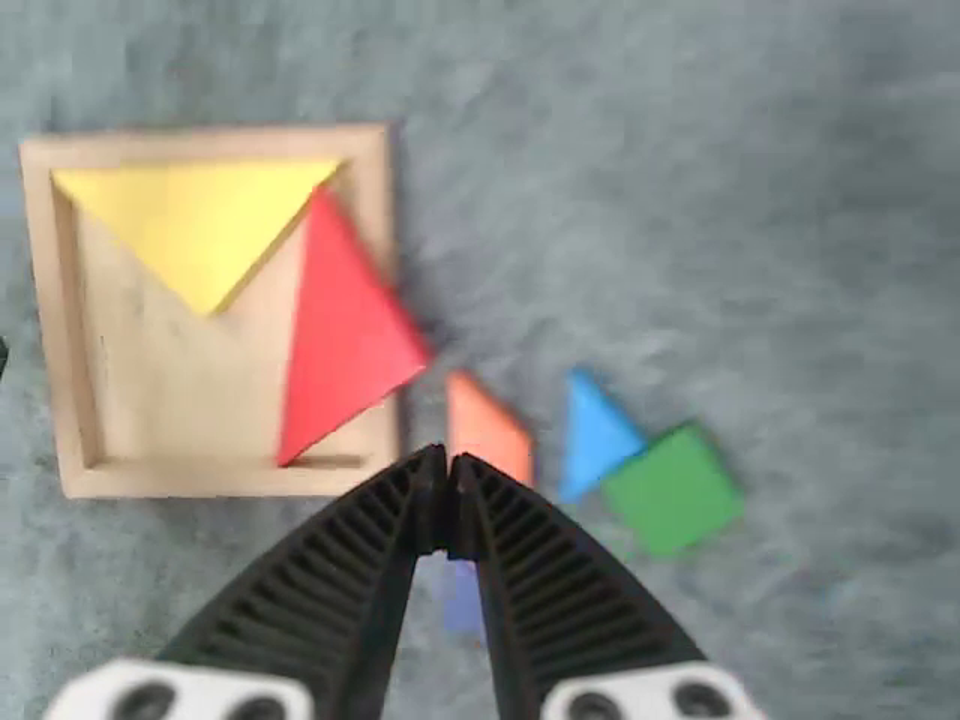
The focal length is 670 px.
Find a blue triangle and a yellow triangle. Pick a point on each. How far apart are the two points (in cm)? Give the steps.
Blue triangle: pixel (599, 435), depth ~ 22.4 cm
Yellow triangle: pixel (197, 218), depth ~ 21.8 cm
Difference across the image ~ 14.8 cm
Depth difference = 22.4 - 21.8 = 0.6 cm
Total distance = sqrt(difference across the image**2 + depth difference**2) = sqrt(14.8**2 + 0.6**2) = 14.8 cm
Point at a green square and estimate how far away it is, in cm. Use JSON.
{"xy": [671, 486], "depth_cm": 22.4}
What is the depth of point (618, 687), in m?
0.075
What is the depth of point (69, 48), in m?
0.215
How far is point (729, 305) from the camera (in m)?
0.219
